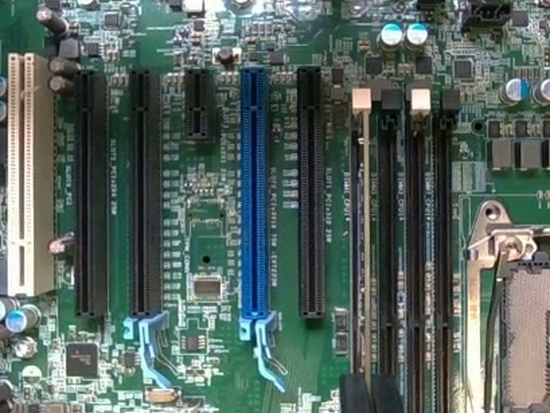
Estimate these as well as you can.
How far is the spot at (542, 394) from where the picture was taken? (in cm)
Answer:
about 18.8 cm
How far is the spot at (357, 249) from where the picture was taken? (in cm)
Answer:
about 19.6 cm
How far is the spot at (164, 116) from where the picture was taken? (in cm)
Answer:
about 20.4 cm
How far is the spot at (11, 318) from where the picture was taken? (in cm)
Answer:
about 20.2 cm
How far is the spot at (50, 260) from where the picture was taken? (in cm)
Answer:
about 20.4 cm
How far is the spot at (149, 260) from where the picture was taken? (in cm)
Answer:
about 20.1 cm
